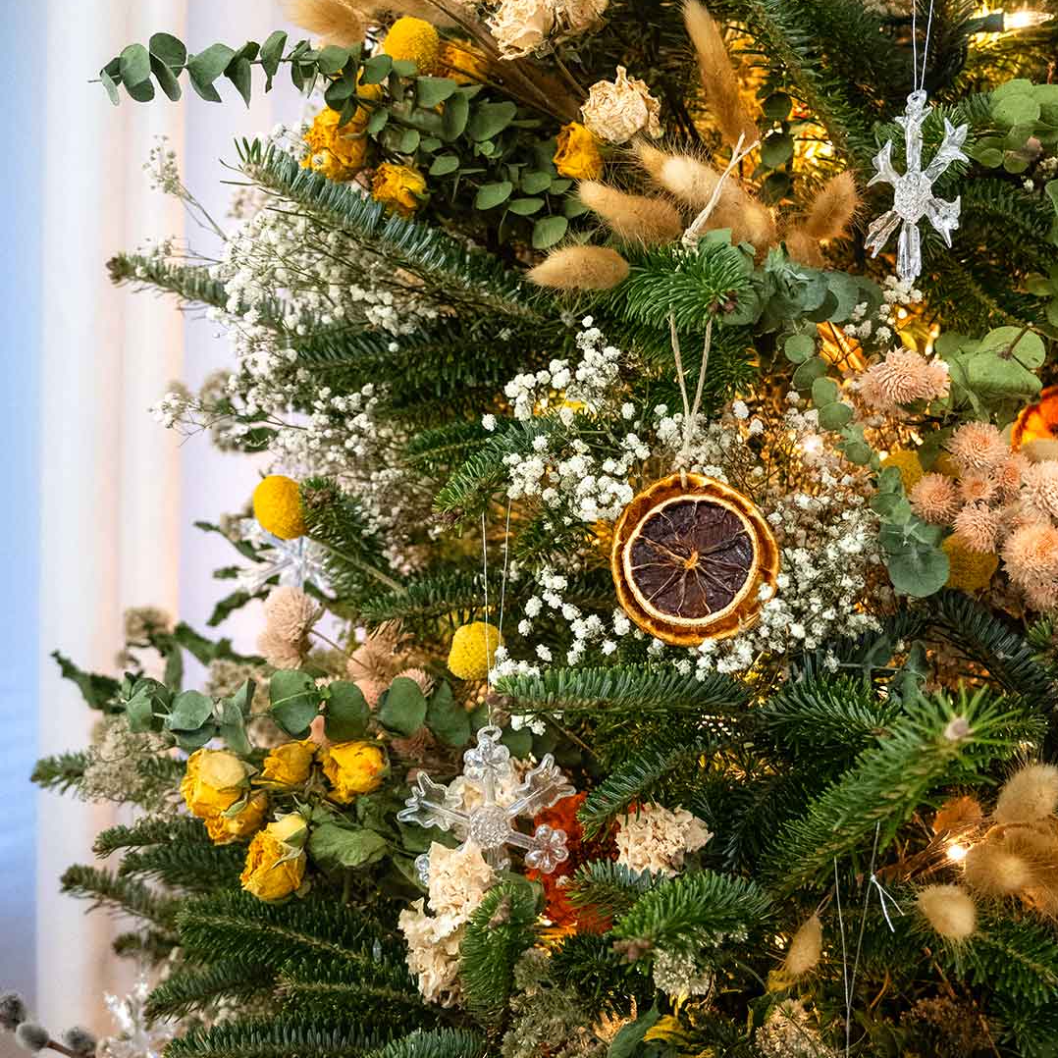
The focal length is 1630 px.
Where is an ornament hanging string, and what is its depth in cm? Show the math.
Location: (707, 330)
Edges: (682, 463), (742, 132)
Apparent span = sqrt((742 - 682)^2 + (463 - 132)^2) = 336 px
Actual span: about 12.3 cm
Distance = focal length * actual span / apparent span = 1630 * 12.3 / 336 = 59.7 cm
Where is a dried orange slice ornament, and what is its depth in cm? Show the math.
Location: (693, 559)
Edges: (684, 471), (696, 646)
Apparent span = sqrt((696 - 684)^2 + (646 - 471)^2) = 175 px
Actual span: about 6.3 cm
Distance = focal length * actual span / apparent span = 1630 * 6.3 / 175 = 58.7 cm
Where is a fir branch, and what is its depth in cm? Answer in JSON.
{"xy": [795, 19], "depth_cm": 63.1}
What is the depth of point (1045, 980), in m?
0.544
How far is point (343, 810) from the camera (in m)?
0.670
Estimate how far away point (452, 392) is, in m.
0.686
